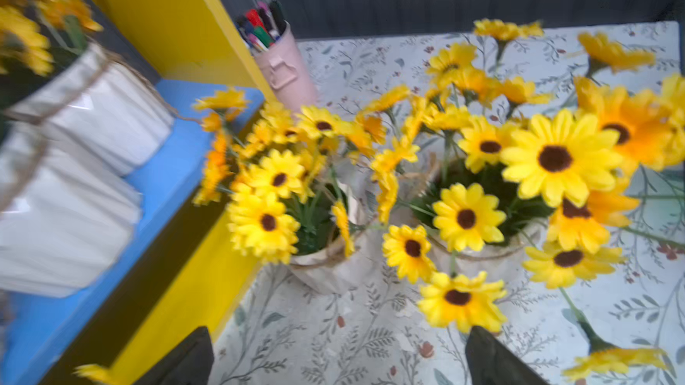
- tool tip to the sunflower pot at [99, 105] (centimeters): 24.6
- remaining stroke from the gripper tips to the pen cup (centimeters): 35.2
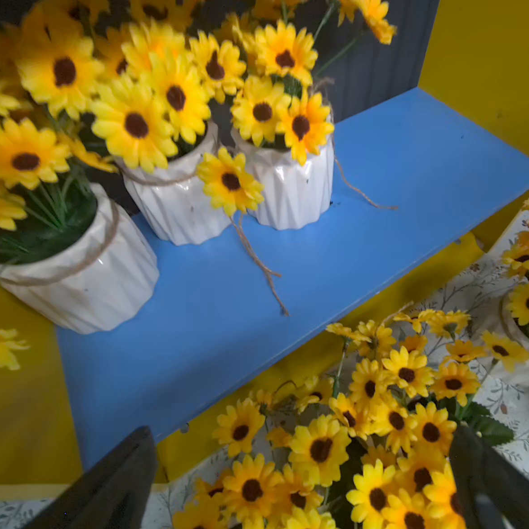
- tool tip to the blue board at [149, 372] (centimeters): 17.6
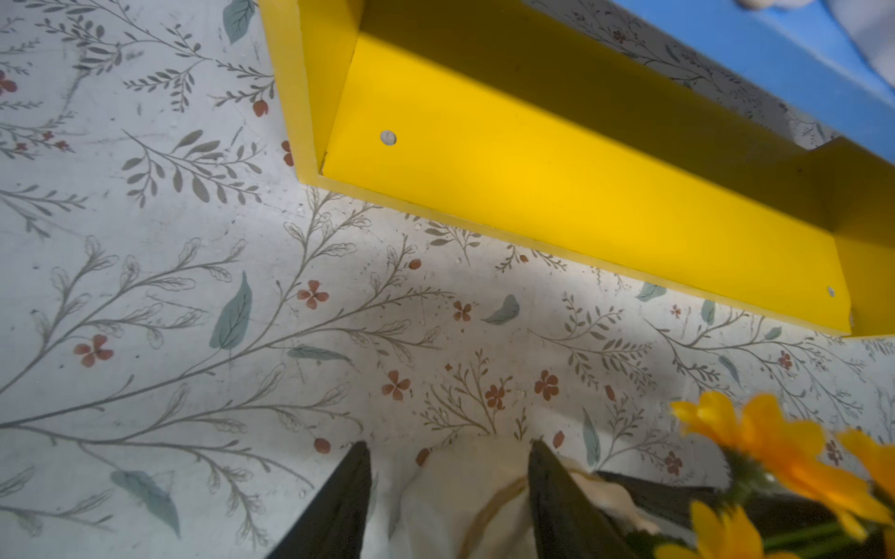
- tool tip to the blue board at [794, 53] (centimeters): 14.2
